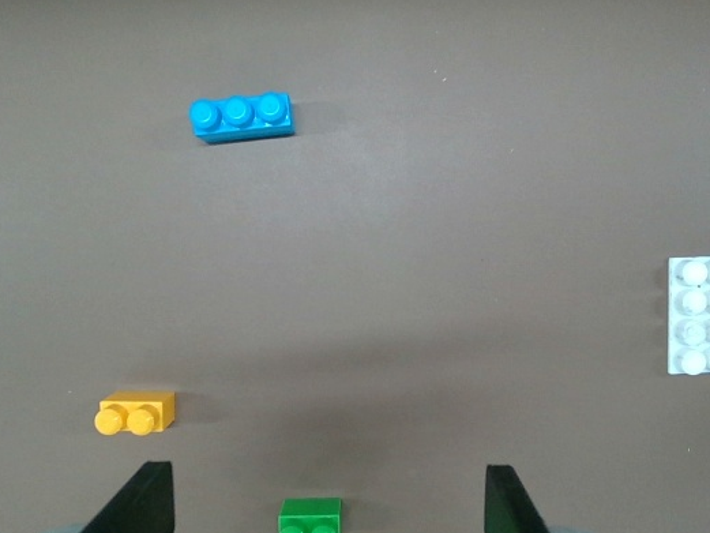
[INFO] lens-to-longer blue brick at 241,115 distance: 0.50 metres
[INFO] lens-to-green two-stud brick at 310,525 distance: 0.53 metres
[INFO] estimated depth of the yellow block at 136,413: 0.51 metres
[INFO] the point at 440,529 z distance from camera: 0.57 metres
